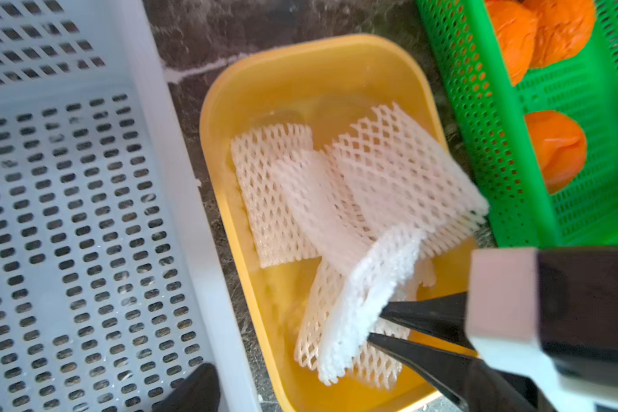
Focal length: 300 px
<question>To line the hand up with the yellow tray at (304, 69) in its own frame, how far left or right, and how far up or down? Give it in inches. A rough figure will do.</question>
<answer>Left by 1 in and up by 3 in.</answer>
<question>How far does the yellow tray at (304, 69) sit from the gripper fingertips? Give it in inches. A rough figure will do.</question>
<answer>8 in.</answer>
